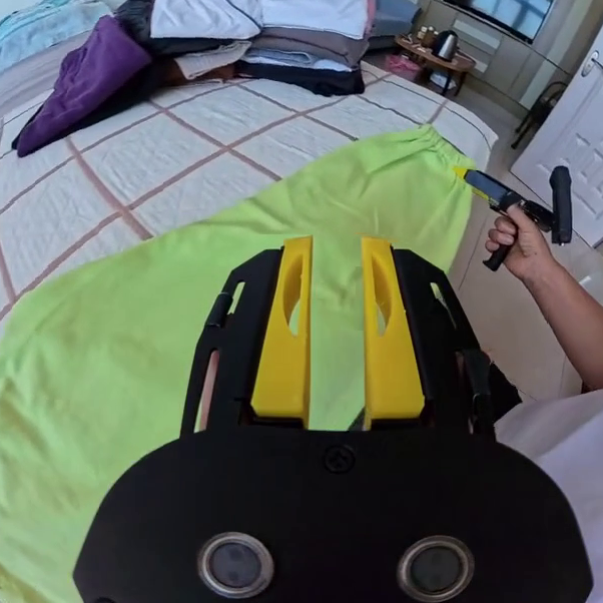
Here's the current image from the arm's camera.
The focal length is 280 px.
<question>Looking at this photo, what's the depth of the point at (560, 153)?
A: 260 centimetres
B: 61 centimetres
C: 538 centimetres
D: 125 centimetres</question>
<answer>D: 125 centimetres</answer>
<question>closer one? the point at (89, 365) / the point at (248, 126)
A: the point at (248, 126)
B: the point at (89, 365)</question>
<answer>B: the point at (89, 365)</answer>
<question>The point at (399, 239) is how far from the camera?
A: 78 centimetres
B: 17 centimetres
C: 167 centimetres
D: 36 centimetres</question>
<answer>D: 36 centimetres</answer>
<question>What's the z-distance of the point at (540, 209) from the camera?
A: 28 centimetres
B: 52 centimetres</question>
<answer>A: 28 centimetres</answer>
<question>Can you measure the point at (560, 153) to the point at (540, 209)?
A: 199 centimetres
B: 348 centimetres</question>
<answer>A: 199 centimetres</answer>
